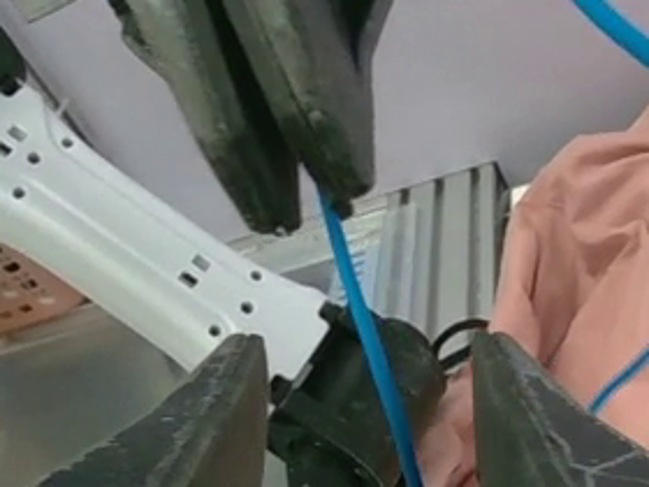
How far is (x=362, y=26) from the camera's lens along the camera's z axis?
0.415 ft

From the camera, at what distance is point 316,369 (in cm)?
46.6

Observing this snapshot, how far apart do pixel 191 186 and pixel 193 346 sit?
0.386 m

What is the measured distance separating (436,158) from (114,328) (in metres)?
0.303

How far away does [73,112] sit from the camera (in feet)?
2.618

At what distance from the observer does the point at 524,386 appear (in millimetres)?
114

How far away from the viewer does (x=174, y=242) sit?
1.553 feet

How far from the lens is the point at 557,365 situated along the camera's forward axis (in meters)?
0.564

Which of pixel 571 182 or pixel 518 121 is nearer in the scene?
pixel 571 182

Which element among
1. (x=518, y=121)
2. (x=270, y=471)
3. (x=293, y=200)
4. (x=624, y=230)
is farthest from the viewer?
(x=518, y=121)

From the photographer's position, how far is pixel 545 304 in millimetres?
578

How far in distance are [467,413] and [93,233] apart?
206mm

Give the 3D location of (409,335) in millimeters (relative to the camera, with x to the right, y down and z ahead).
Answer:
(42, 44, 484)

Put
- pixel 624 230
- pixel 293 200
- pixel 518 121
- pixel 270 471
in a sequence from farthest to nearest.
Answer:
pixel 518 121
pixel 270 471
pixel 624 230
pixel 293 200

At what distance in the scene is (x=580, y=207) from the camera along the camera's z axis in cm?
58.8

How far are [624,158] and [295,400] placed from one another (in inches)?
10.23

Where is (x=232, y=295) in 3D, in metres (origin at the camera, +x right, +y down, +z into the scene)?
(-0.042, 0.024, 0.468)

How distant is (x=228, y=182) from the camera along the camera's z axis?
9.6 cm

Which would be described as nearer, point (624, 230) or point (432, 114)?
point (624, 230)

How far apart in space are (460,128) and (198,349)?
370 mm

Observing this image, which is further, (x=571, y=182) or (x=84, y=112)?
(x=84, y=112)

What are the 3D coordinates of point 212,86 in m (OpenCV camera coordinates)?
(-0.010, -0.015, 0.095)

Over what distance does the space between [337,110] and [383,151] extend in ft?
2.292
